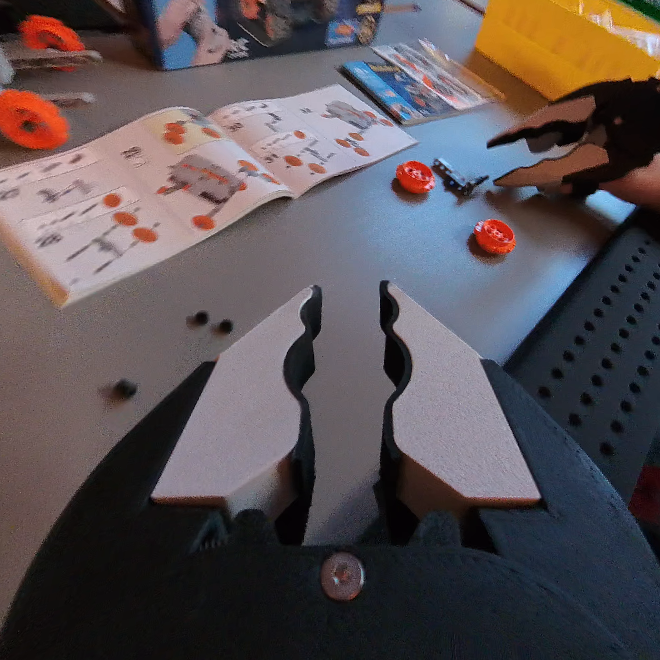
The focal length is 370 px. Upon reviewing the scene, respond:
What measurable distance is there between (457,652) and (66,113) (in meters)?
0.41

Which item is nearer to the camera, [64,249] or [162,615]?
[162,615]

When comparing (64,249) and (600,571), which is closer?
(600,571)

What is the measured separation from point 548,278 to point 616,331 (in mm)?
74

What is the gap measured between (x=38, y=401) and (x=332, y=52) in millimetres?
513

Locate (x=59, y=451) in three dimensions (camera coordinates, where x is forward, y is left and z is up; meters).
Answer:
(0.183, 0.126, -0.057)

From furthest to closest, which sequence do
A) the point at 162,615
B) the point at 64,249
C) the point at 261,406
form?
the point at 64,249, the point at 261,406, the point at 162,615

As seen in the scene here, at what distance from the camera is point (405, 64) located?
49.7cm

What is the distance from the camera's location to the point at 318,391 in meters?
0.22

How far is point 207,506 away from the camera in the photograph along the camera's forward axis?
0.215 feet

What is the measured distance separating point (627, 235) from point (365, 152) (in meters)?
0.28

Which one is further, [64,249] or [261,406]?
[64,249]

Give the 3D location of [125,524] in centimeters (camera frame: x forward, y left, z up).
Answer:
(6.3, 3.3, -3.2)

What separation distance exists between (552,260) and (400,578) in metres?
0.37

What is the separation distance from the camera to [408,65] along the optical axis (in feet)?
1.64

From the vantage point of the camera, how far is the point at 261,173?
29.4cm

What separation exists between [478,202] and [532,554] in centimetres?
36.9

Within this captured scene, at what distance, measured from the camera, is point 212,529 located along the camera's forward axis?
6.4 cm

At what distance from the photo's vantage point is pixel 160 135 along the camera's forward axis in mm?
295

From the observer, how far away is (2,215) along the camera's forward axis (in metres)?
0.24

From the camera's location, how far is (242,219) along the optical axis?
0.937 feet

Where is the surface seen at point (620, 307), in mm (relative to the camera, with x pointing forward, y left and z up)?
(286, -242, 19)

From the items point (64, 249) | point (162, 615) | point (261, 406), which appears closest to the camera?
point (162, 615)
